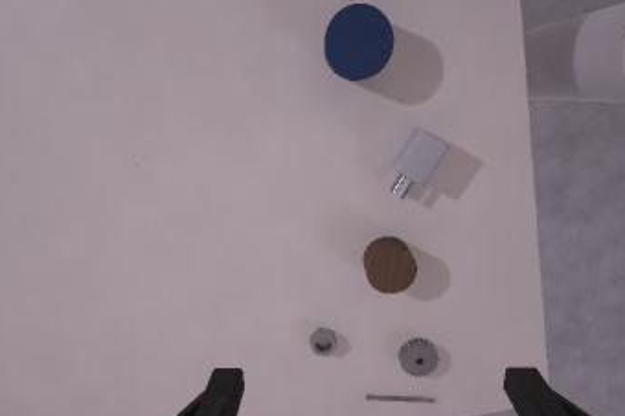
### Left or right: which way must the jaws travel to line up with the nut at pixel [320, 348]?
left

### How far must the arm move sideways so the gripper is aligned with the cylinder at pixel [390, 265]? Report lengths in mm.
43 mm right

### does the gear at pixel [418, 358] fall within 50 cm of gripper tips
yes

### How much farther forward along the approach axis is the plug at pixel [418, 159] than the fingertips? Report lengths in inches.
11.6 in

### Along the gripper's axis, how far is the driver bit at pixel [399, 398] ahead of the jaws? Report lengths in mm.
316 mm

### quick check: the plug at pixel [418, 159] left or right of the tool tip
right

